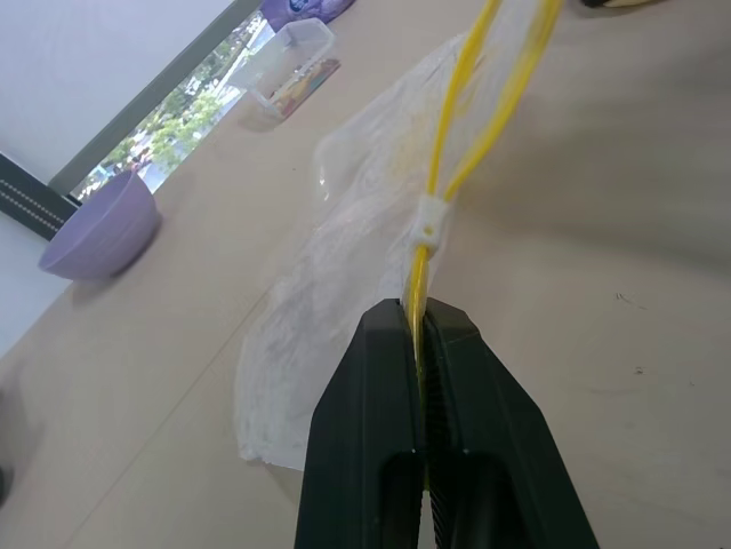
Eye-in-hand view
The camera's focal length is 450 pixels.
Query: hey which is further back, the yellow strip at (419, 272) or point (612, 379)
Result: point (612, 379)
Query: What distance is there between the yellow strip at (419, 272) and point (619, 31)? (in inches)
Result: 7
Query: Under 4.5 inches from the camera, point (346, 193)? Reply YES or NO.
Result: NO
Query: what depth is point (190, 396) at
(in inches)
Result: 9
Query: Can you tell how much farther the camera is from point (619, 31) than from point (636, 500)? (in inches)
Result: 4
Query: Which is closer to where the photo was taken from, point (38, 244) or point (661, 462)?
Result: point (661, 462)
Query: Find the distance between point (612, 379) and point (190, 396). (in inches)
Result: 8
